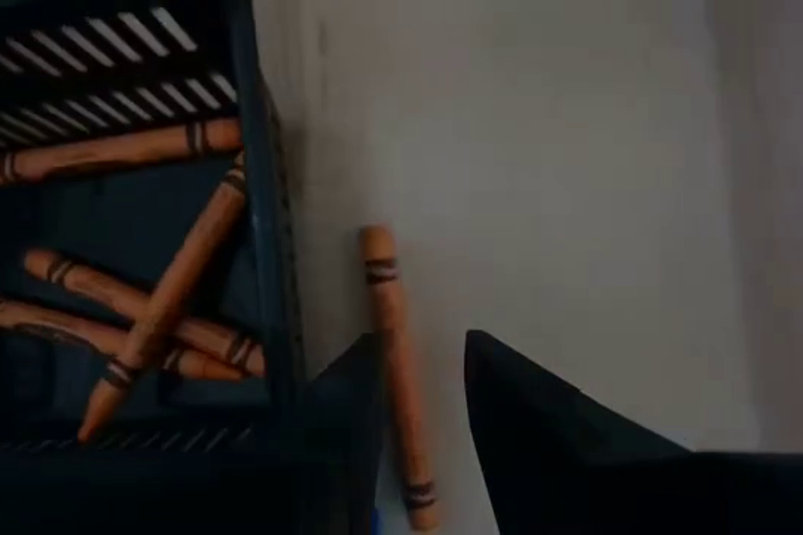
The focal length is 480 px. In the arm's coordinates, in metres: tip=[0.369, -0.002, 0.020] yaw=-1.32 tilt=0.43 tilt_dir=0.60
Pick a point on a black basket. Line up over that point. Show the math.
Black basket: at (28, 73)
Going straight down, the gripper lands at: (431, 341)
Gap right in the picture: about -0.089 m
Gap up in the picture: about 0.064 m
Picture right, in the arm's axes = (cos(yaw), sin(yaw)) = (cos(-1.32), sin(-1.32)) = (0.248, -0.969)
Picture up, in the arm's axes = (-sin(yaw), cos(yaw)) = (0.969, 0.248)
Move = gap right * picture right + gap up * picture up = -0.089 * (0.248, -0.969) + 0.064 * (0.969, 0.248) = (0.040, 0.102) m
Goal = tip + move = (0.369, -0.002) + (0.040, 0.102) = (0.409, 0.100) m
Distance to move = sqrt(0.040^2 + 0.102^2) = 0.110 m
Already lined up (within 0.02 m)? 0.110 >= 0.02, so no
